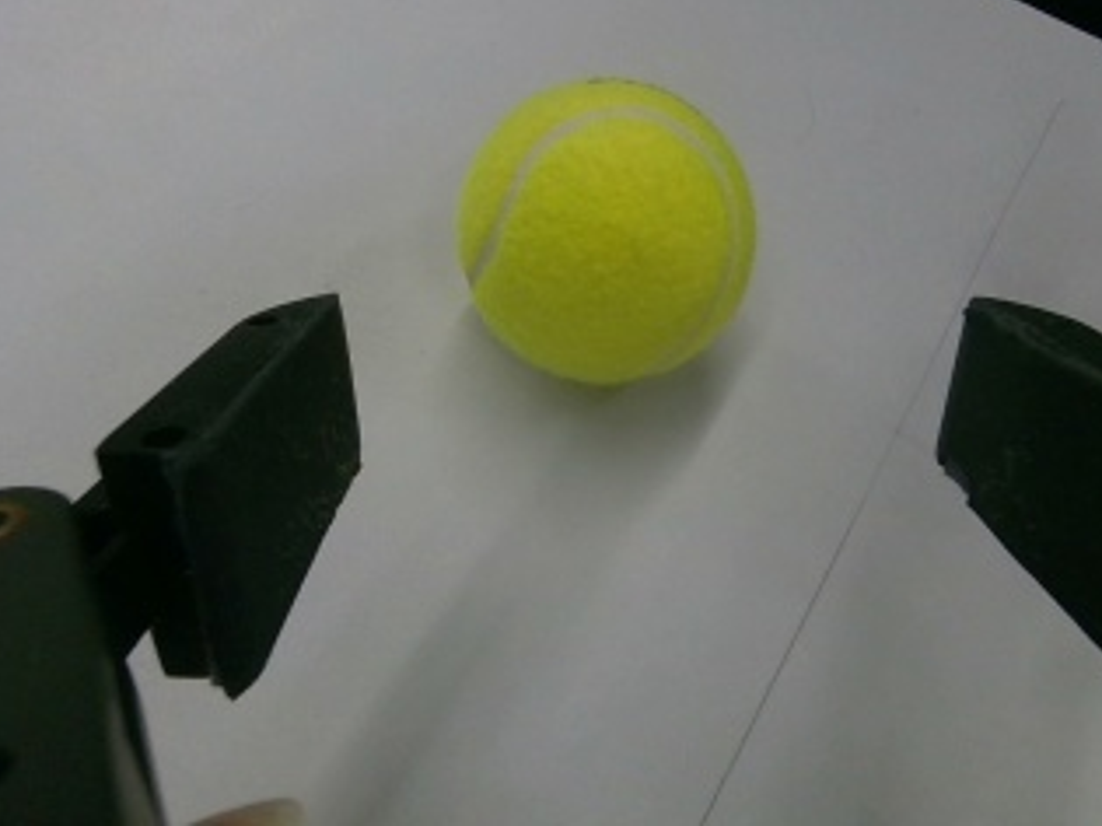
More than 3.2 cm wide: is that true of the ball at pixel [613, 232]? Format: JSON
=> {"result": true}
